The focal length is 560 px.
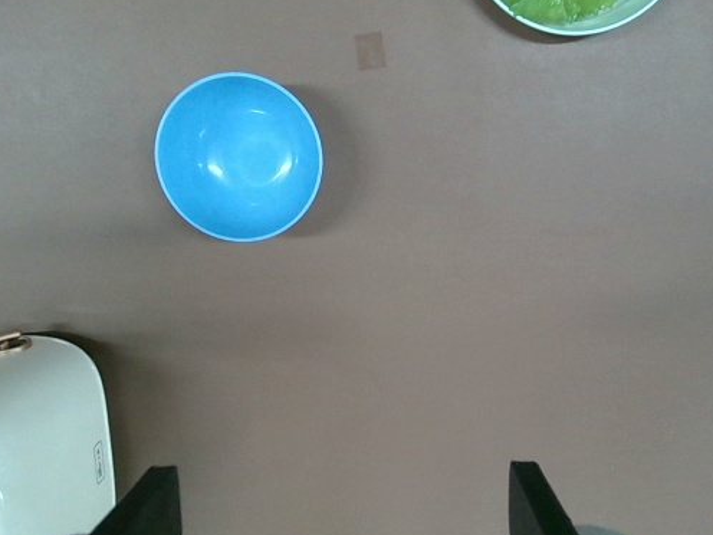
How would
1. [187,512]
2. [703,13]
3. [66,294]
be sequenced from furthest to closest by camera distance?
[187,512]
[66,294]
[703,13]

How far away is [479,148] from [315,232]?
0.17 metres

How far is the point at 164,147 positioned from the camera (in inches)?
18.12

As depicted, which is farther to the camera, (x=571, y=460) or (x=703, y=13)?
(x=571, y=460)

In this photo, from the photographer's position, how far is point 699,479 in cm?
56.8

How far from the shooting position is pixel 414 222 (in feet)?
1.69

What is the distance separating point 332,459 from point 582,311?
0.29m

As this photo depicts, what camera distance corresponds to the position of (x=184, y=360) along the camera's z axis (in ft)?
1.82

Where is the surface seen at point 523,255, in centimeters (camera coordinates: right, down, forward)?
(15.8, -1.2, 51.9)

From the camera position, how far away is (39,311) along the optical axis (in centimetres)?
54.9

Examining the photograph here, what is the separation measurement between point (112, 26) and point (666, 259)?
54.5 centimetres

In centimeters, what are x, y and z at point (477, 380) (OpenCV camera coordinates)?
(12.1, 11.2, 55.0)

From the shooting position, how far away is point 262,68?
49.1 centimetres

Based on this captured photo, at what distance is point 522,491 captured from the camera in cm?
13.1

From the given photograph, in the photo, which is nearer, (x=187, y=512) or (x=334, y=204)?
(x=334, y=204)

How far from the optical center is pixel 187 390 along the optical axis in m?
0.56

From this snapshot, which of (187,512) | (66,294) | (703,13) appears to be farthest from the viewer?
(187,512)

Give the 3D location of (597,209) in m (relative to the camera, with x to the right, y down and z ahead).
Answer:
(0.224, -0.054, 0.507)

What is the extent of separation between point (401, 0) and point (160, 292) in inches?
13.61

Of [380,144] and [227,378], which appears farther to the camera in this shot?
[227,378]

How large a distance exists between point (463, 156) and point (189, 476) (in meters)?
0.43

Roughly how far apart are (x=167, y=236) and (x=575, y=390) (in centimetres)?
42.5

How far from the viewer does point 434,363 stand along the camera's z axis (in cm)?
54.8
